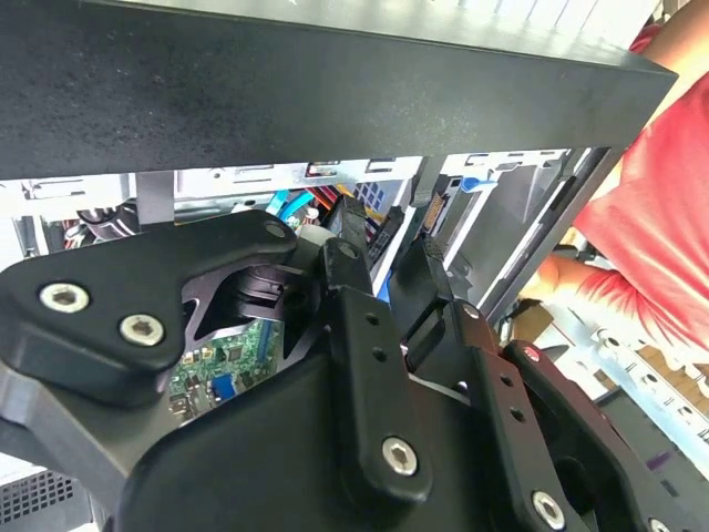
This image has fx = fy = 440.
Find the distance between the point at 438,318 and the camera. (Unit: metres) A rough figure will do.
roughly 0.13 m
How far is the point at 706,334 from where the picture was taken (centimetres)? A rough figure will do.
roughly 72 cm
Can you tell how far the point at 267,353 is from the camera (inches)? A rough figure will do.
roughly 18 in
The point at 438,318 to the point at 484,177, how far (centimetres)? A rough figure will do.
roughly 10 cm
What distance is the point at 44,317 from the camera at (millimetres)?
roughly 61 mm
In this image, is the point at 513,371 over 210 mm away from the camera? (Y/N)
N
